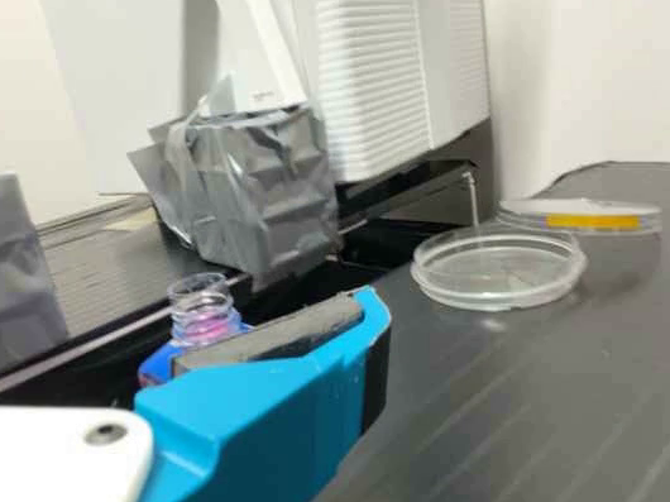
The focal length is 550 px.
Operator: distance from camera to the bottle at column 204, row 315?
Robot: 32.1 cm
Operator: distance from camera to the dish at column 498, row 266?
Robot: 36.7 cm
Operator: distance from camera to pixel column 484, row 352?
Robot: 26.6 cm
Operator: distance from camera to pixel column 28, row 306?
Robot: 33.4 cm
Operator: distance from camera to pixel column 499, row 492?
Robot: 18.3 cm
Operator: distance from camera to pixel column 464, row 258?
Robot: 38.0 cm
